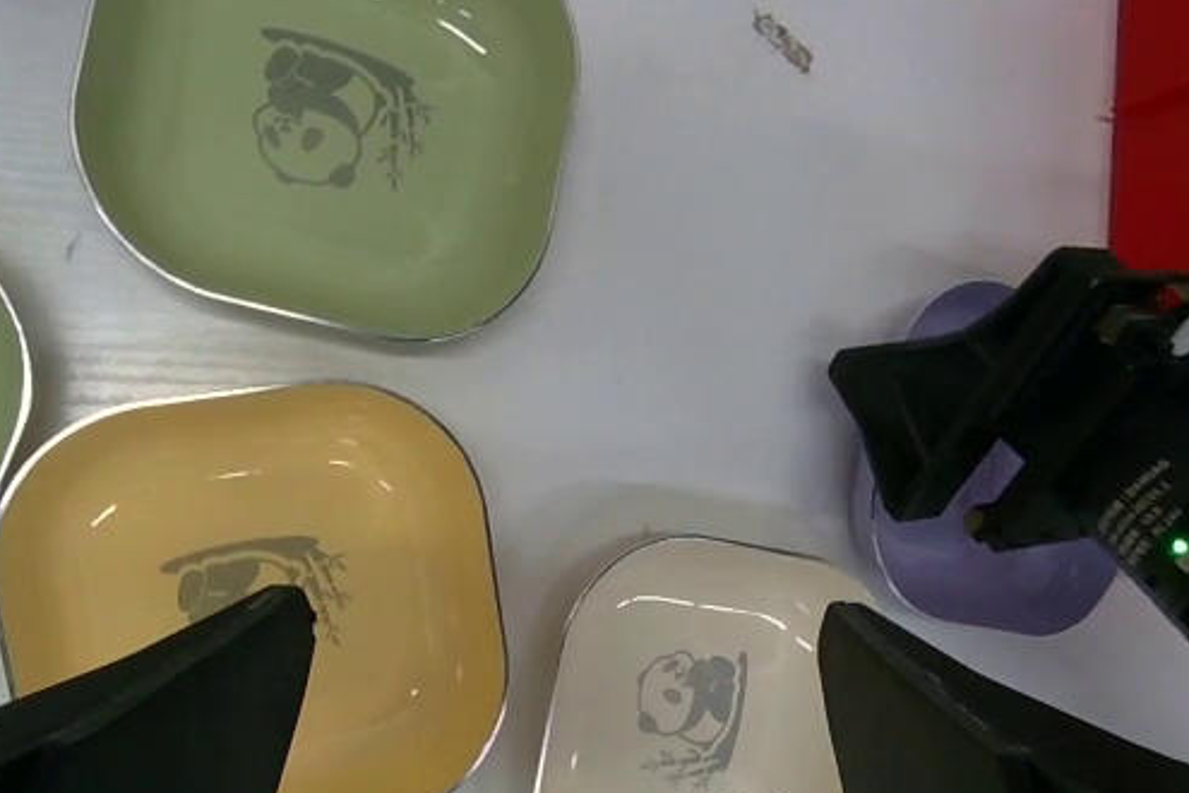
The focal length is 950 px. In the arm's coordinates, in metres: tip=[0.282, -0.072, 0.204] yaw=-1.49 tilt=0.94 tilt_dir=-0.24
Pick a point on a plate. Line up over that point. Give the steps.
Plate: at (323, 114)
Spot straight below the gripper: (367, 549)
Offset right in the picture ≈ -0.016 m
Offset up in the picture ≈ 0.147 m
Picture right, in the arm's axes = (cos(yaw), sin(yaw)) = (cos(-1.49), sin(-1.49)) = (0.081, -0.997)
Picture up, in the arm's axes = (-sin(yaw), cos(yaw)) = (0.997, 0.081)
Move = offset right * picture right + offset up * picture up = -0.016 * (0.081, -0.997) + 0.147 * (0.997, 0.081) = (0.145, 0.028) m
Goal = tip + move = (0.282, -0.072) + (0.145, 0.028) = (0.427, -0.044) m
Length of the move = sqrt(0.145^2 + 0.028^2) = 0.148 m
Lined up before the move (within 0.02 m)? 0.148 >= 0.02, so no
